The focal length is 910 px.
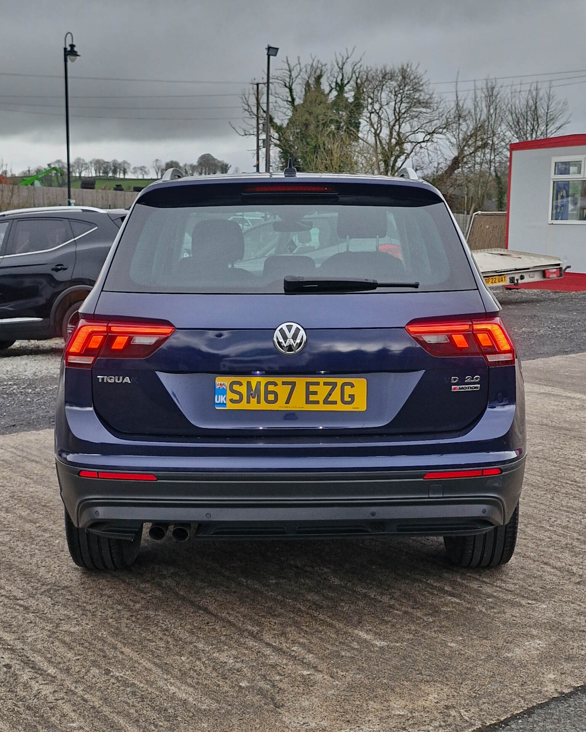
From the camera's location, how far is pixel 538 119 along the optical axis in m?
56.4

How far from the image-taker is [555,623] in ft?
11.6

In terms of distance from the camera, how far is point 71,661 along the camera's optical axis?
126 inches

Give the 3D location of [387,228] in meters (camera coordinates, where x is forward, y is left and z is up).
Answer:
(3.60, -0.37, 0.54)

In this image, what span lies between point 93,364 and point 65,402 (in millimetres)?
194

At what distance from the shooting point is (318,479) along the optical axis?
10.3ft

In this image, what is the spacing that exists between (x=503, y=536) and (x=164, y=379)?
5.50ft

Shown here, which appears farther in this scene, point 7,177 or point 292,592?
point 7,177

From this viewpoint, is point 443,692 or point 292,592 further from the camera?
point 292,592

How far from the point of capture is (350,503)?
3.19 m

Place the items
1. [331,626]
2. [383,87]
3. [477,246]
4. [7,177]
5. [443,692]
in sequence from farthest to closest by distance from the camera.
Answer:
[7,177] → [383,87] → [477,246] → [331,626] → [443,692]

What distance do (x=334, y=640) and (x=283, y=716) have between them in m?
0.59

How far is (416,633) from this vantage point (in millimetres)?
3426

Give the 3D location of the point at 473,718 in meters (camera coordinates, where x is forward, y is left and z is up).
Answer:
(2.81, -0.56, -1.09)

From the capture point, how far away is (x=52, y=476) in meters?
5.77

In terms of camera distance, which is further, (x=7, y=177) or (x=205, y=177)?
(x=7, y=177)

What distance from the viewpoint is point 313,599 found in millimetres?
3766

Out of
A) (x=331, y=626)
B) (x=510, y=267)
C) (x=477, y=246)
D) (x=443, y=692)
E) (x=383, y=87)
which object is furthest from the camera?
(x=383, y=87)

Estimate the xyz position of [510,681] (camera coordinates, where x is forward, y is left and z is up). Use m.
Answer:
(3.06, -0.73, -1.06)

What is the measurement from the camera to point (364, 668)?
124 inches

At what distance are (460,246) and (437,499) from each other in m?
0.99

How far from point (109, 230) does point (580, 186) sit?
14800 mm

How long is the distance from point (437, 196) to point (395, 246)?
33 cm
